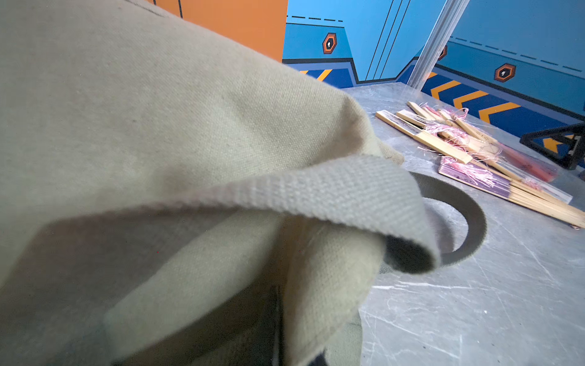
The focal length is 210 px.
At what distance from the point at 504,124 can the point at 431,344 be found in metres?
0.77

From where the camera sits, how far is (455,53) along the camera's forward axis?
0.69 meters

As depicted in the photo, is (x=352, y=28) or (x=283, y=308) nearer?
(x=283, y=308)

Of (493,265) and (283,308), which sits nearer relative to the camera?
(283,308)

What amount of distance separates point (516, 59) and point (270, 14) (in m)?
0.70

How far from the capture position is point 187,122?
3.27 inches

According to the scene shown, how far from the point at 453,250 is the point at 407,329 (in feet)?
0.43

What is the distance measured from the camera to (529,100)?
59.7cm

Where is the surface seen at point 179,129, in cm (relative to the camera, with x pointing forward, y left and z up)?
(8.2, 4.6, 2.0)

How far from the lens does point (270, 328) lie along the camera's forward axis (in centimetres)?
6.9

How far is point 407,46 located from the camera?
0.67 metres

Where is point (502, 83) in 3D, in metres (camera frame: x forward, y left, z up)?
(0.629, -0.626, 0.279)

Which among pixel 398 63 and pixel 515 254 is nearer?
pixel 515 254

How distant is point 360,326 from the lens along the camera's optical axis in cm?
18.5

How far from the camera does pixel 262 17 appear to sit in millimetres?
386

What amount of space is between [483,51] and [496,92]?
0.12 meters

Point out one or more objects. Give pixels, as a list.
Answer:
- olive fabric (156,111)

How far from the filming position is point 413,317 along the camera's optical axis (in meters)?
0.21
